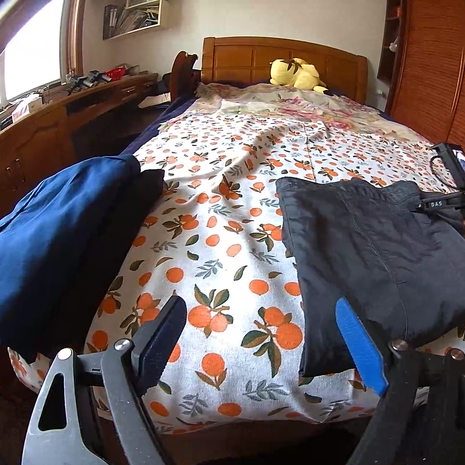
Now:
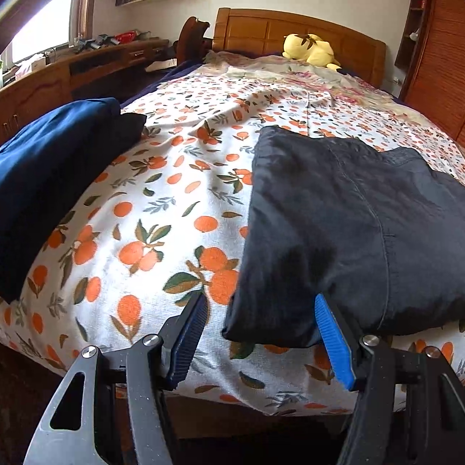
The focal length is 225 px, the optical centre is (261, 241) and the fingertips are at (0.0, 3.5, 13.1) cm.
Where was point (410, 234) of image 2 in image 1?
[414, 274]
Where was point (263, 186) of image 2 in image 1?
[306, 257]
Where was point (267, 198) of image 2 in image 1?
[311, 268]
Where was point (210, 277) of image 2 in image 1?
[275, 330]
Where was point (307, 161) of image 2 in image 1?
[327, 219]
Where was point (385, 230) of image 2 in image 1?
[398, 280]
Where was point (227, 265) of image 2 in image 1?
[285, 319]
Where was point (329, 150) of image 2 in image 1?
[342, 202]
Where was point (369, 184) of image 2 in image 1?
[379, 235]
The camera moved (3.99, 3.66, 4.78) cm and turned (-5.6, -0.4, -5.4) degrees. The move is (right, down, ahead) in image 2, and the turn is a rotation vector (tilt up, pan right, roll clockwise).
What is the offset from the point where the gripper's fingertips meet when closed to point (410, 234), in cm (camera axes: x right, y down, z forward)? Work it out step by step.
In image 1: (414, 274)
Lens distortion: too large to triangulate
Depth by eye ≈ 14.6 cm
Right of the camera ≈ 11.6 cm
Down from the camera ≈ -0.6 cm
Offset = (right, down, depth) - fingertips = (11.6, -0.6, 14.6) - (0.0, 3.5, 13.1) = (11.6, -4.1, 1.5) cm
Is that point where the fingertips would close? no
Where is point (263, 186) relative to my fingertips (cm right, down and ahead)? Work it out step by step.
In image 1: (306, 257)
Lens distortion: small
Without the rotation = (306, 257) rotated by (5.6, 0.4, 5.4) degrees = (307, 239)
Disparity in y = 239 - 186 = 53 px
Pixels from centre = 239 - 241 = -2 px
Depth = (focal length * move down - pixels from centre * move ahead) / disparity = (225 * 3.66 - (-2) * 4.78) / 53 = (823.5 - (-9.56)) / 53 = 833.06 / 53 = 15.7 cm
Right of the camera ≈ 0.2 cm
Down from the camera ≈ -4.0 cm
Offset = (right, down, depth) - fingertips = (0.2, -4.0, 15.7) - (0.0, 3.5, 13.1) = (0.2, -7.5, 2.6) cm
Is that point where the fingertips would close? no
